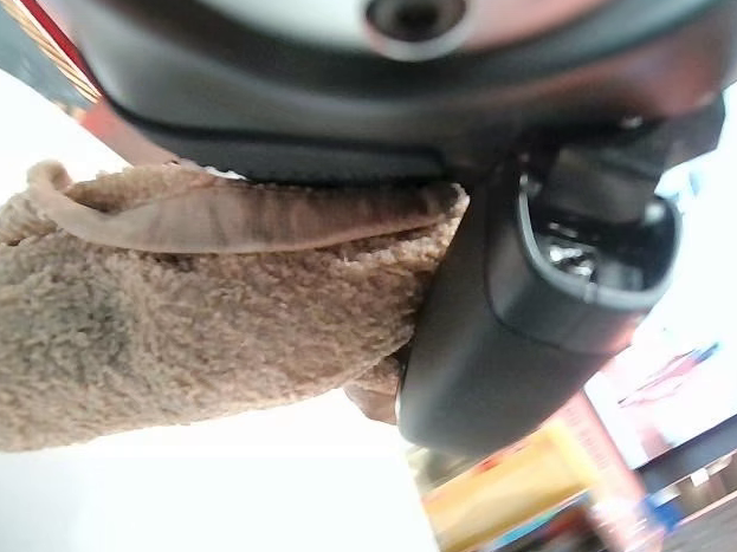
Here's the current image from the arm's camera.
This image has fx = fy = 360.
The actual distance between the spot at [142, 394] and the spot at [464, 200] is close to 8.3 centimetres.
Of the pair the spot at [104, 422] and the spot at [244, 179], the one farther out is the spot at [104, 422].
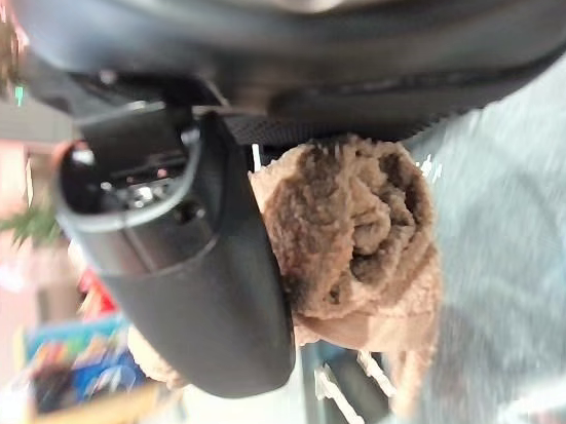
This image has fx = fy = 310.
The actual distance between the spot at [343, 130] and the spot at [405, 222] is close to 2.7 centimetres.
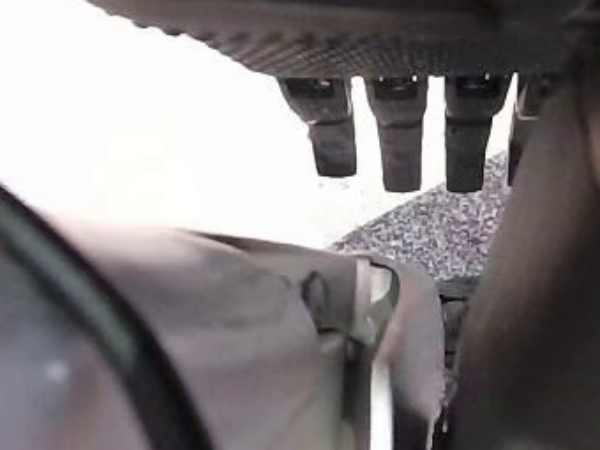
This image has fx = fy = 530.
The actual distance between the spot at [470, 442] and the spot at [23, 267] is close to 6.8 centimetres.
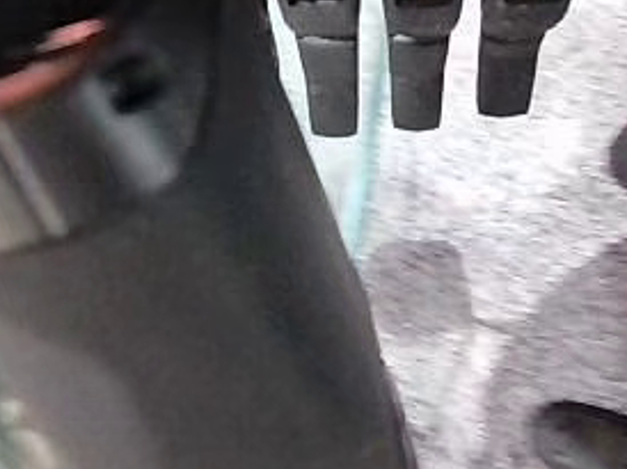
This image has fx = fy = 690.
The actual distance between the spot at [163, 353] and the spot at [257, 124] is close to 2.3 centimetres.
